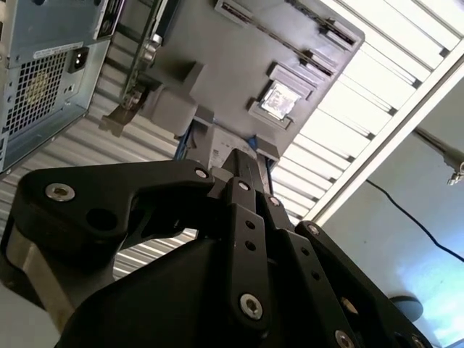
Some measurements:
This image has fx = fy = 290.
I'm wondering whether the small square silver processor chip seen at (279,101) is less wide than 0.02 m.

No.

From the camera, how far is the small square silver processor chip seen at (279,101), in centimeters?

33.4

